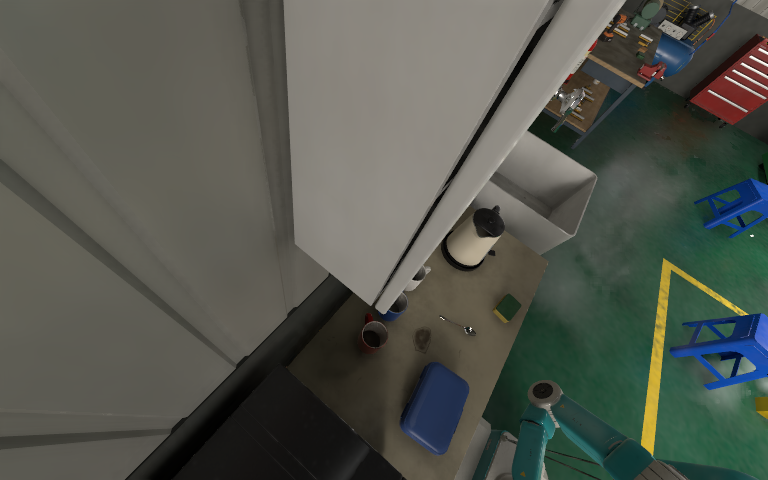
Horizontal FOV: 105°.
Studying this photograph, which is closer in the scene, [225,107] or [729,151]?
[225,107]

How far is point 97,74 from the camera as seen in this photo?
0.411ft

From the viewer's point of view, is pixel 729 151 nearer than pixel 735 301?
No

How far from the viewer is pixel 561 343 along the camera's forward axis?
2.013m

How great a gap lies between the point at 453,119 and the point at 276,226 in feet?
0.841

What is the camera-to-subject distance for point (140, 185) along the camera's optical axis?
6.77 inches

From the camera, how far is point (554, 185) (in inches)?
69.52

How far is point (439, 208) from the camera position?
19.7cm

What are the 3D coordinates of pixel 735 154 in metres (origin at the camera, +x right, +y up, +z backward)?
(4.981, 1.212, -4.212)

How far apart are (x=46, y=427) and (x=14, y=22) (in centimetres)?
30.7

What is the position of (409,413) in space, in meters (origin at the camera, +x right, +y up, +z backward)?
(0.069, -0.466, -0.799)

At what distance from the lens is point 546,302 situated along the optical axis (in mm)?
2158

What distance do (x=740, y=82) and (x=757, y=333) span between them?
4.864 m

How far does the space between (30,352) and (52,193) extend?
11.4 centimetres

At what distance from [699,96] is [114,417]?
688.2cm

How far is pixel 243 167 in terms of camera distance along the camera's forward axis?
232 mm

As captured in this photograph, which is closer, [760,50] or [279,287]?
[279,287]

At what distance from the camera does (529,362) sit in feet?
6.199

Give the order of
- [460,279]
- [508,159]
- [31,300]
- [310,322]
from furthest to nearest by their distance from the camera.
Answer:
[508,159], [460,279], [310,322], [31,300]

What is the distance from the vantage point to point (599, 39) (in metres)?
2.956

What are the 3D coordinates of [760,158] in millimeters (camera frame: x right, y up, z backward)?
(5496, 1190, -4339)

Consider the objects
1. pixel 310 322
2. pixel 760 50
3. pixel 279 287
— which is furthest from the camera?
pixel 760 50

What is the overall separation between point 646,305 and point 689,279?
702mm
